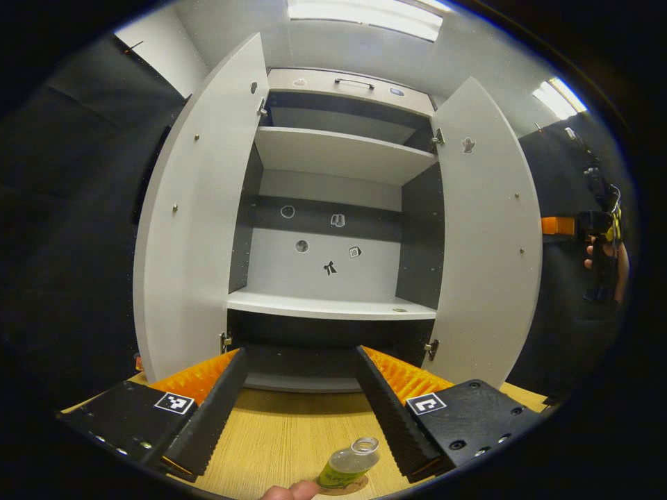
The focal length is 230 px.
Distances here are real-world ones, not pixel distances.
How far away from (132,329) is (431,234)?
1155mm

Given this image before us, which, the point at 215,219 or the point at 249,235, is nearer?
the point at 215,219

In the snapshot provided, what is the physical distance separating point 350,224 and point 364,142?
0.290m

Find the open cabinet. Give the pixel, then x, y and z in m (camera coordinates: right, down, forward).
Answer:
(339, 208), at (0.020, -0.144, 0.671)

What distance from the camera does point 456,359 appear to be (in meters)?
0.337

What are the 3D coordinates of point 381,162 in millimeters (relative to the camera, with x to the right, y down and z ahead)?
(140, -273, 562)

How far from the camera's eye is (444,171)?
463 millimetres

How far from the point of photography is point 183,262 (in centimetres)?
19.0

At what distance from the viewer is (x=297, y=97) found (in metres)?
0.466

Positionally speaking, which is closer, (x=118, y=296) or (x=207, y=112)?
(x=207, y=112)

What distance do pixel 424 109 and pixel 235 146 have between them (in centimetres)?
54.9

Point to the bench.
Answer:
(283, 430)

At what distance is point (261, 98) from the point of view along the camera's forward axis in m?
0.385

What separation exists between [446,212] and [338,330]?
494 mm

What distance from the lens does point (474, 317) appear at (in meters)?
0.331

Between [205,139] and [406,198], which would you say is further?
[406,198]

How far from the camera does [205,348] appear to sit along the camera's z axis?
240mm

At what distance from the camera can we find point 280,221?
0.634 m

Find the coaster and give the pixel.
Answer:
(347, 489)

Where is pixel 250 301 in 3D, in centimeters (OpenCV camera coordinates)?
(-16.1, 11.6, 40.2)
